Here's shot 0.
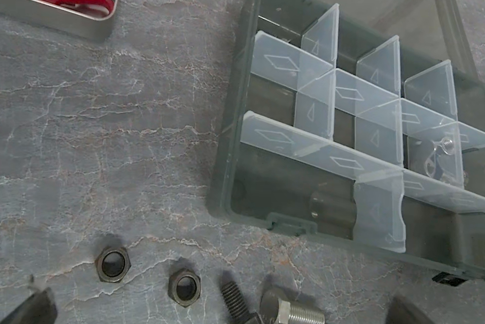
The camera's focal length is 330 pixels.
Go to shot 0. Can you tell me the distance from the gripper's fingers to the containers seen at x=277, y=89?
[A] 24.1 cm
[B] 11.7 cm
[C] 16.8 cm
[A]
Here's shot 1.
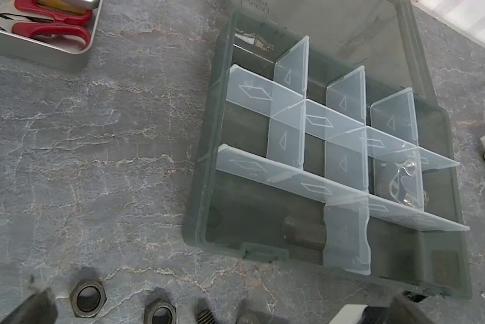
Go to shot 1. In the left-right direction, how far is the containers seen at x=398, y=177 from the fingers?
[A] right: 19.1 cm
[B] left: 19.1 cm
[A]
